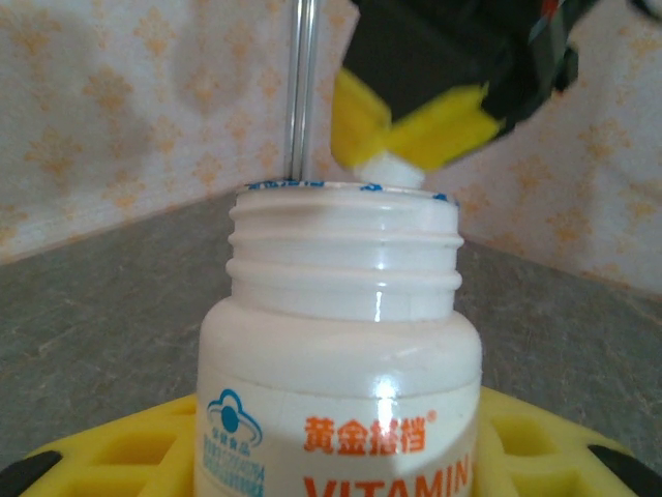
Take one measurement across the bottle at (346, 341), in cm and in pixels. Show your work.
True size ~ 4.4 cm
Endpoints: (200, 338), (481, 345)
Size in the image = sqrt((481 - 200)**2 + (345 - 338)**2) = 281 px
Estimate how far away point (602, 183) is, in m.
0.543
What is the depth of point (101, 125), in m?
0.478
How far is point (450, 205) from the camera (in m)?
0.063
